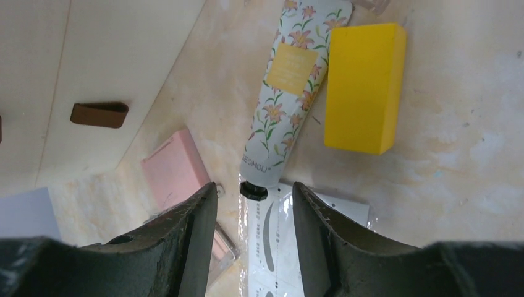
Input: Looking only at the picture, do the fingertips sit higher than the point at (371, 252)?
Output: Yep.
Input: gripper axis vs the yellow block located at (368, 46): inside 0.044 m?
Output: nope
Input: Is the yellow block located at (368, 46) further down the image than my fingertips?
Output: Nope.
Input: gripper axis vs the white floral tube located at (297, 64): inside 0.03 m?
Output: nope
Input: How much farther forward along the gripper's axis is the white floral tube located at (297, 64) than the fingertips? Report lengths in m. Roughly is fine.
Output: Looks like 0.04 m.
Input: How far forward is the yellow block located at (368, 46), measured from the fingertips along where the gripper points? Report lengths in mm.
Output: 15 mm forward.
